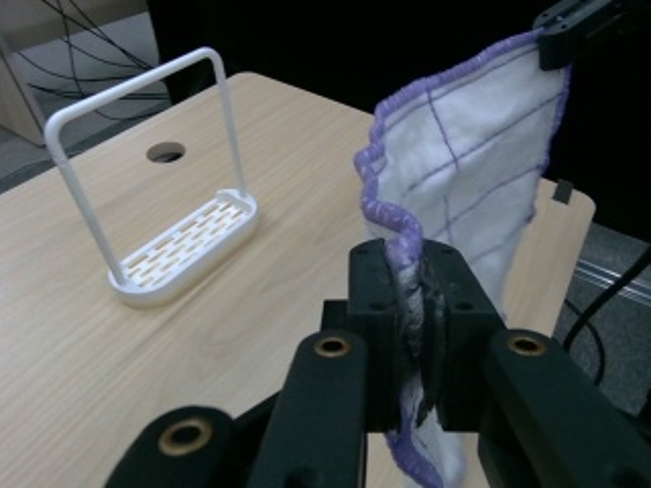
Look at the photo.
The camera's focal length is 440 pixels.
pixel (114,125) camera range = 1775 mm.
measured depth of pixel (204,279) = 451 mm.
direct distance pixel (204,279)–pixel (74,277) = 125 mm.
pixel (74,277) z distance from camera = 453 mm.
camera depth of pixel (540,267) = 463 mm.
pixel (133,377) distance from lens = 379 mm.
